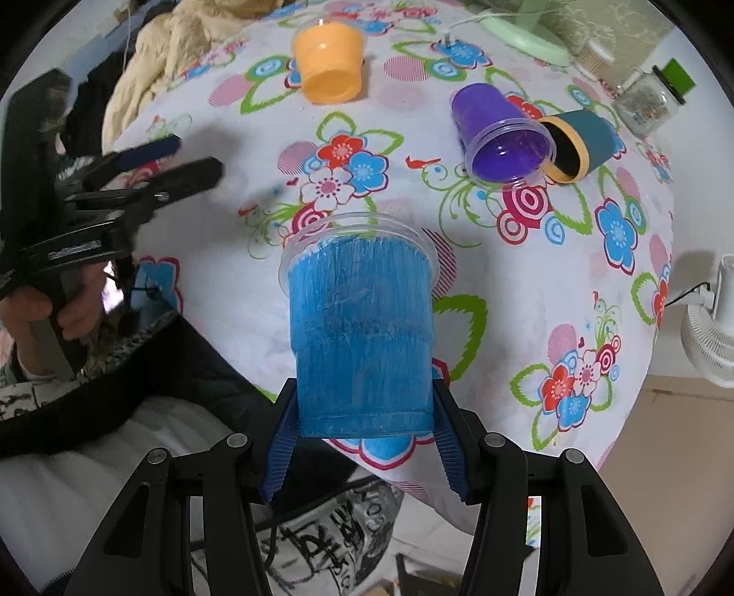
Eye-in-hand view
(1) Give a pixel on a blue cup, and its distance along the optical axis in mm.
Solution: x=363, y=335, 93 millimetres
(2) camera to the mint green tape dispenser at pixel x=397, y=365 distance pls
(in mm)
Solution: I don't see any mint green tape dispenser in this image.
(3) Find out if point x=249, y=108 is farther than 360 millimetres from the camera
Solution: no
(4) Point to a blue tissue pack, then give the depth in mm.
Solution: I don't see the blue tissue pack anywhere in the frame.
